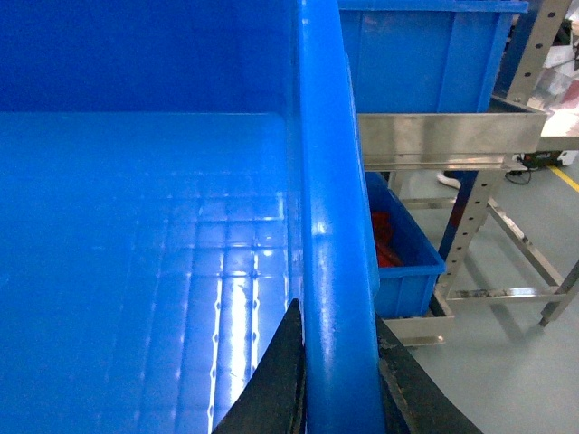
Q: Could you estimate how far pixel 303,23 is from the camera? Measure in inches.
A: 5.0 in
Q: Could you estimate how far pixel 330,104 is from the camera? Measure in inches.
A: 4.3 in
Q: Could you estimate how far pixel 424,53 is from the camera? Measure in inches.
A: 21.2 in
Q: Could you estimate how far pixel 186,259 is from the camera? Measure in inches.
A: 10.0 in
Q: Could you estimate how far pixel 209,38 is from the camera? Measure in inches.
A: 9.6 in
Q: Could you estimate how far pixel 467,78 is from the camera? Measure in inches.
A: 22.5 in
